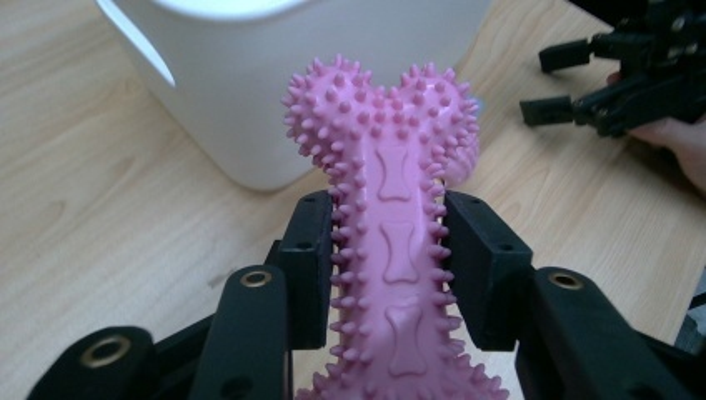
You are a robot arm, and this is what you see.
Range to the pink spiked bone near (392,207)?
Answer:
3.5 in or so.
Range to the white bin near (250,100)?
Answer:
6.3 in or so.
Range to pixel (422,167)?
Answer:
3.8 in or so.
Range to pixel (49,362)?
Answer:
7.8 in or so.
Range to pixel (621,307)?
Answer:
10.0 in or so.
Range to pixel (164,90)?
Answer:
8.7 in or so.
